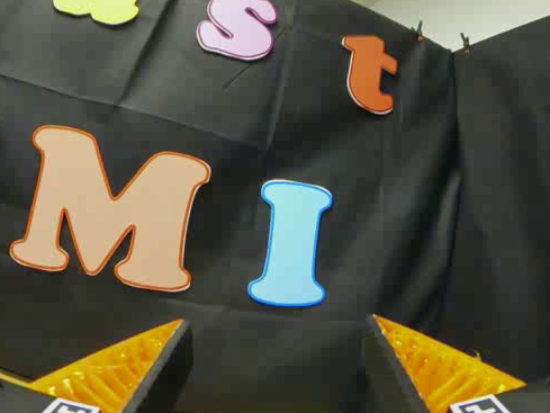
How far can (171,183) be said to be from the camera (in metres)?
0.70

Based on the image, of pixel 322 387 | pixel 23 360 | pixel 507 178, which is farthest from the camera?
pixel 507 178

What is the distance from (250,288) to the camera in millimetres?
725

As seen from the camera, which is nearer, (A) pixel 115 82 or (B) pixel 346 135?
(A) pixel 115 82

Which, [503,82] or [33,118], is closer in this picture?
[33,118]

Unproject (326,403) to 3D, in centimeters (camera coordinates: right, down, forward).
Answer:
(11.8, 53.1, 73.3)

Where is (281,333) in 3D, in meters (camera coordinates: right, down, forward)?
(0.014, 0.305, 0.722)

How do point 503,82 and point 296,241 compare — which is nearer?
point 296,241

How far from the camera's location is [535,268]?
766 mm

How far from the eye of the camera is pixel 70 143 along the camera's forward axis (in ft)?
2.02

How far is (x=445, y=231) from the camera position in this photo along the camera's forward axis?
961 millimetres

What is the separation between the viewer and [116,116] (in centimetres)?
65.4

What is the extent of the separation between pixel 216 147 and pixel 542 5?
1.81 meters

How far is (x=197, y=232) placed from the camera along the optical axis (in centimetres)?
72.5

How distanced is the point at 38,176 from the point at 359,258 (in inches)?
28.20

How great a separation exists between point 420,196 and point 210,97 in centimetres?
61.2

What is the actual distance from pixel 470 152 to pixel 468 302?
0.54 m

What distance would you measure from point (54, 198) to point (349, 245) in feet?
2.11

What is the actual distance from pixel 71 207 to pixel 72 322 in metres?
0.27

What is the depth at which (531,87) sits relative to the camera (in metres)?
0.90

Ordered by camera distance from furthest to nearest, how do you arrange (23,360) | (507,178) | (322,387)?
1. (507,178)
2. (322,387)
3. (23,360)

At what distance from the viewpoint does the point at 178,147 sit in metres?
0.70

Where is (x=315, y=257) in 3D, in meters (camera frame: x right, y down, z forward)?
(0.089, 0.128, 0.786)
